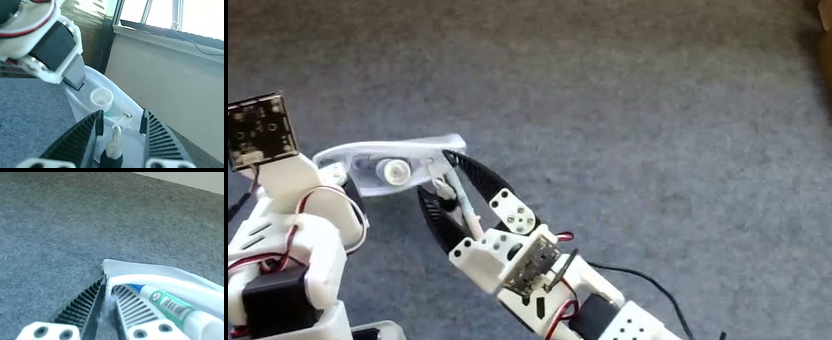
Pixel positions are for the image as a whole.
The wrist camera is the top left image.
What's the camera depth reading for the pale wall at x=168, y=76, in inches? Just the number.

20.9

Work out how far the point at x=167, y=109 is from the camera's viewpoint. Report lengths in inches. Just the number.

20.6

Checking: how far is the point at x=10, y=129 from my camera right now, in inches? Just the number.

12.1

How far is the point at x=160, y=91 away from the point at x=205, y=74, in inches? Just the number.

5.8

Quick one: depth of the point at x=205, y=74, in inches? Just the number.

17.6

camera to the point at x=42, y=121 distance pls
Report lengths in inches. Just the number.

13.8

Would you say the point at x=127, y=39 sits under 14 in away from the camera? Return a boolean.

False

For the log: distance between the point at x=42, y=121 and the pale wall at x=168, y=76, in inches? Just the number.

15.7

